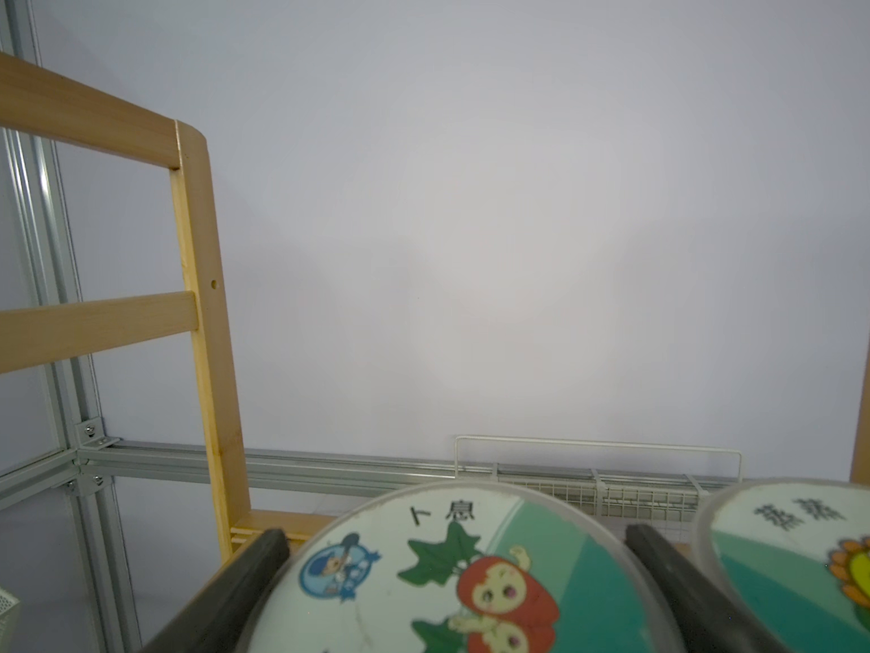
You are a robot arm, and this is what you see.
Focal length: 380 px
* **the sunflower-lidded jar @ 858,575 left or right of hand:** right
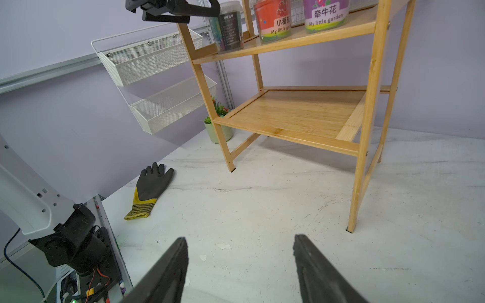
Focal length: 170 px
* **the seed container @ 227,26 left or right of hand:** left
